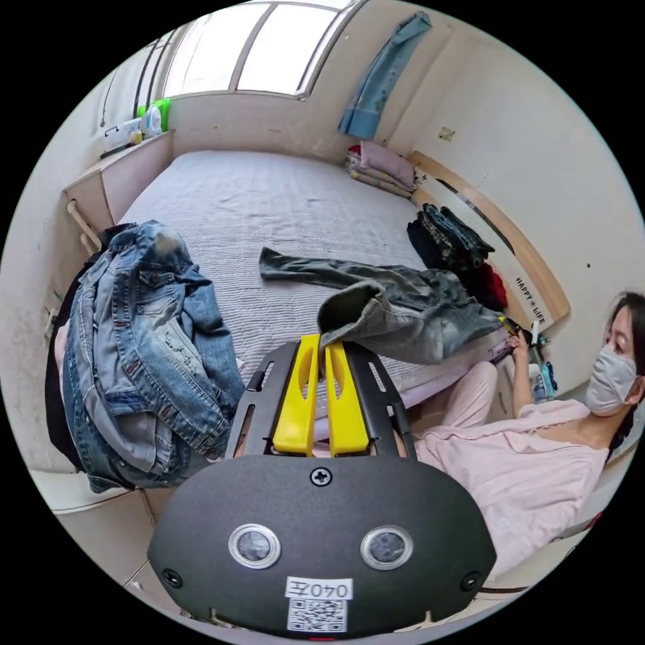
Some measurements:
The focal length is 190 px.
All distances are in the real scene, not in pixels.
- Find the distance between pixel <459, 201> and pixel <437, 243>.
- 0.932 meters
- I need the actual distance from pixel <385, 174> to pixel <166, 349>, not the on-screen one.
- 2.189 meters
- Say the depth of pixel <459, 201>.
- 1.265 meters
- Distance of pixel <303, 158> from the lens?
- 1.476 meters
- What is the Euclidean distance between pixel <303, 158> and pixel <452, 456>?
- 2.472 meters
